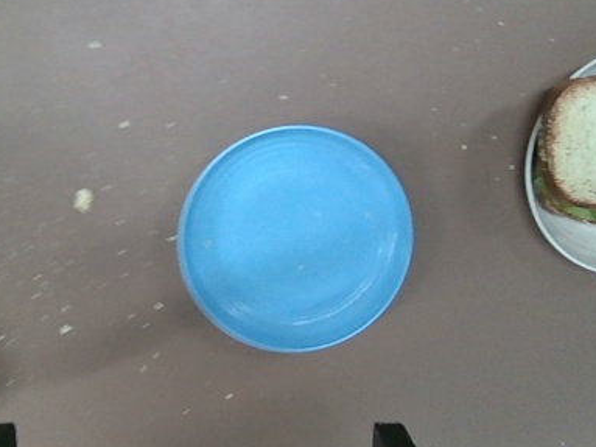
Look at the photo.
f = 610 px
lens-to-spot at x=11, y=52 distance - 0.48 m
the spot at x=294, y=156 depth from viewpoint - 0.51 m
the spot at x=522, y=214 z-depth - 0.56 m
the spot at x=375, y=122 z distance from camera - 0.52 m
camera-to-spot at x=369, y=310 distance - 0.55 m
